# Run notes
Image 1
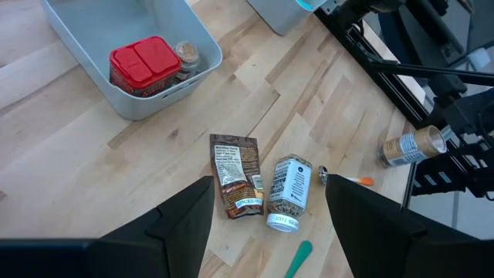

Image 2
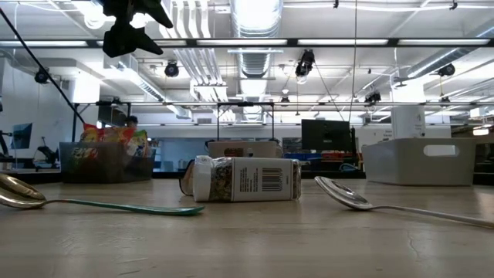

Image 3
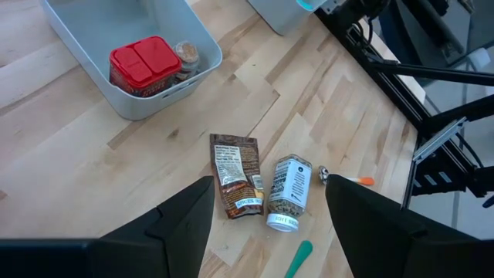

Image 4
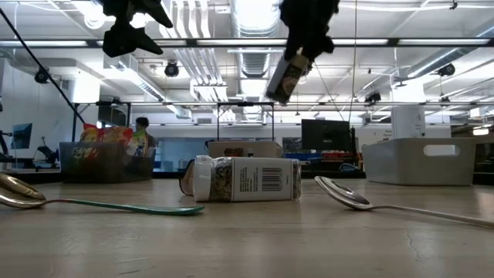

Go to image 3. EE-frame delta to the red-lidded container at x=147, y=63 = Left by 11.8 centimeters / up by 4.3 centimeters / forward by 17.6 centimeters.
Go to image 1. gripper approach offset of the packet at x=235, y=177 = 21.5 centimeters.
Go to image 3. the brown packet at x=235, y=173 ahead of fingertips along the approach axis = 22.0 centimeters.
